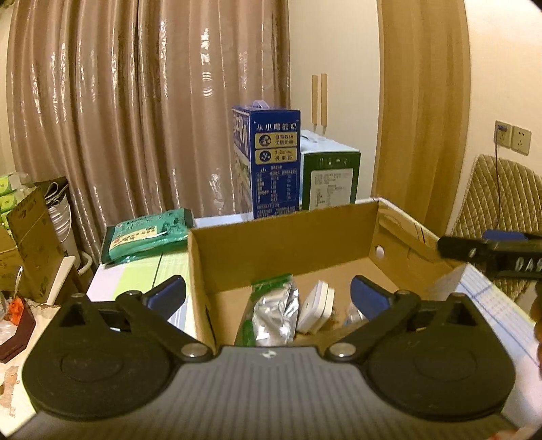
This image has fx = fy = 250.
[request] Say how far the green carton near (329,179) is from the curtain near (136,119).
A: 299.7 cm B: 112.2 cm C: 183.4 cm
[reply] B: 112.2 cm
[request] 21 cm: is the green packet near (147,236) farther than that from the camera?
A: Yes B: No
[reply] A: Yes
[request] Say the depth of the crinkled silver foil pouch near (275,312).
A: 20.0 cm B: 32.1 cm
[reply] B: 32.1 cm
[request] Tell me the distance between the blue milk carton near (271,166) and the white rectangular case near (316,309).
A: 37.5 cm B: 55.3 cm C: 17.2 cm D: 25.4 cm
[reply] D: 25.4 cm
[request] Figure out whether the green carton near (329,179) or the white rectangular case near (316,309) is nearer the camera.
A: the green carton B: the white rectangular case
[reply] B: the white rectangular case
[request] Tell me: the checked tablecloth near (126,281) or the curtain near (136,119), which is nearer the camera?
A: the checked tablecloth B: the curtain
[reply] A: the checked tablecloth
[request] what is distance of the blue milk carton near (271,166) to the camera
A: 346.1 cm B: 87.2 cm C: 43.8 cm D: 173.7 cm
[reply] C: 43.8 cm
